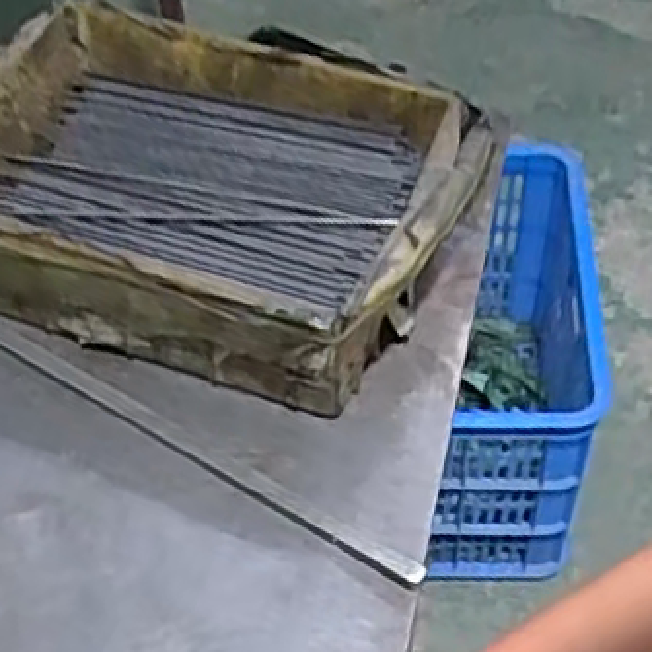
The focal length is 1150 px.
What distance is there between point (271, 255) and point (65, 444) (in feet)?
0.45

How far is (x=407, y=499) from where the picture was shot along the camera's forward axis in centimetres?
53.0

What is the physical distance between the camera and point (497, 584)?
126.3 cm

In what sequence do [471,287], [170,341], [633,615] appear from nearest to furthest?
[633,615]
[170,341]
[471,287]

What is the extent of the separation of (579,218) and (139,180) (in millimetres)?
749

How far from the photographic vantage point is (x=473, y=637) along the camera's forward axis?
1245 millimetres

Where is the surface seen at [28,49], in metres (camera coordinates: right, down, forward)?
(-0.160, -0.147, 0.647)

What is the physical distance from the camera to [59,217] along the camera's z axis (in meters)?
0.60

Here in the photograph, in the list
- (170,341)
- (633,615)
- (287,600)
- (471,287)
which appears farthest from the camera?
(471,287)

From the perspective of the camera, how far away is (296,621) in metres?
0.49

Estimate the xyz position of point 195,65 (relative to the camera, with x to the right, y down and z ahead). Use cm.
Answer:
(-7.2, -14.4, 66.3)

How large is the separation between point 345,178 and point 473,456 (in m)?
0.57

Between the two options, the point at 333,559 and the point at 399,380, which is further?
the point at 399,380

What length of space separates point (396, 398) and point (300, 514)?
0.279ft

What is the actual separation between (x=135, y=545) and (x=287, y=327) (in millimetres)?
121

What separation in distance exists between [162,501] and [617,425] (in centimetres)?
99.3

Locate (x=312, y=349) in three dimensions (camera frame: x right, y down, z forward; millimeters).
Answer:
(-6, 11, 513)

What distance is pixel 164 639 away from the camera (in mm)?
484

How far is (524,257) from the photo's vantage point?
142.7cm

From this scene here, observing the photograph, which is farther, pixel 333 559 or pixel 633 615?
pixel 333 559

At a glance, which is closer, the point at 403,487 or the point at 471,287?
the point at 403,487

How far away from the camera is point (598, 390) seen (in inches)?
42.02

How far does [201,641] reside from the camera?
0.48m
